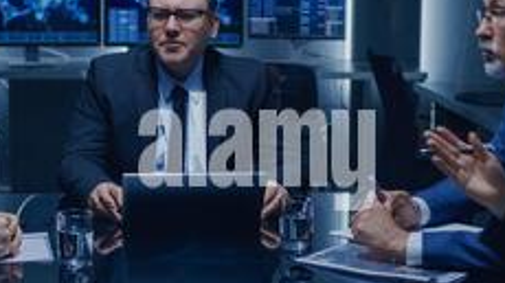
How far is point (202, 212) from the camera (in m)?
2.266
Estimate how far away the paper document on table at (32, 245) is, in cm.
235.7
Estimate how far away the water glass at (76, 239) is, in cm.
228.5
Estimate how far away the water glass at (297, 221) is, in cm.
240.6
